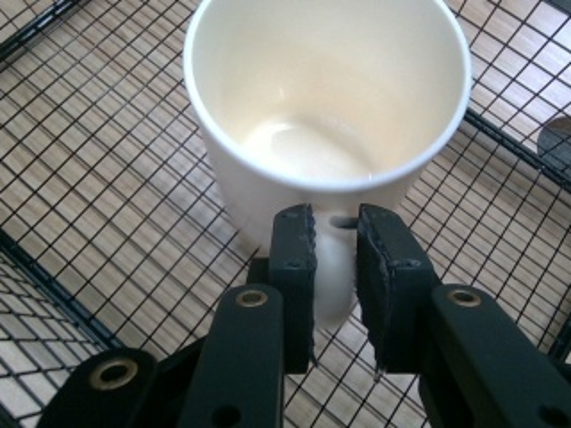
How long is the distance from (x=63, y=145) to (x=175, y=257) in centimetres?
8.6

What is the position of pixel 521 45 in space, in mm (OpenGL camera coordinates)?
(143, 102, -227)

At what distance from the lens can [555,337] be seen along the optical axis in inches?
6.99

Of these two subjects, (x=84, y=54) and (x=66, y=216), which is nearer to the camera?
(x=66, y=216)

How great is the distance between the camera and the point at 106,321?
0.589 ft

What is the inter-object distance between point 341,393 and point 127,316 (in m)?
0.103

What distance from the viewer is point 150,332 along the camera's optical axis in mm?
179

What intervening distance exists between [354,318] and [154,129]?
141 mm

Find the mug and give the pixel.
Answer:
(327, 98)

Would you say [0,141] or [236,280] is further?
[0,141]

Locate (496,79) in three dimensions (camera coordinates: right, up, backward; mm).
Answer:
(123, 79, -219)

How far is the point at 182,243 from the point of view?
0.189 meters

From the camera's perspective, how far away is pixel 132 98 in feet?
0.700

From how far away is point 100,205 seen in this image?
0.195 m

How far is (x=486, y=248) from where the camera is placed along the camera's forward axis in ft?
0.629

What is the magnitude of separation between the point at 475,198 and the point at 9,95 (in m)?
0.254

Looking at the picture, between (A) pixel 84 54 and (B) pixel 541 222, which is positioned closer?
(B) pixel 541 222

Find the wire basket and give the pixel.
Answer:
[33, 179]

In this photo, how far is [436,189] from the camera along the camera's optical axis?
0.657 feet
